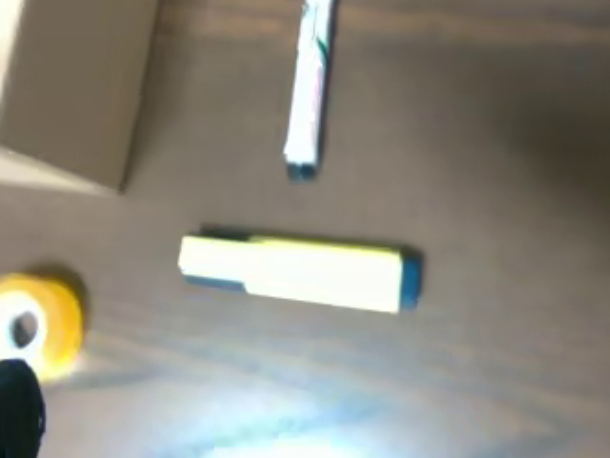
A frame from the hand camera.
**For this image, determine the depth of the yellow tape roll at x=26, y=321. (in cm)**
32.9 cm

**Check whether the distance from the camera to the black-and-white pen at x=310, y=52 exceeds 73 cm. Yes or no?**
no

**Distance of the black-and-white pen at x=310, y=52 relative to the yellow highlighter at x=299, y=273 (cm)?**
11.2 cm

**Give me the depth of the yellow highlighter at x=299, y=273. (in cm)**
28.6 cm

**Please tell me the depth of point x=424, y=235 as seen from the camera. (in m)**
0.288 m

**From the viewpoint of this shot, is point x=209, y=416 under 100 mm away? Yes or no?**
no

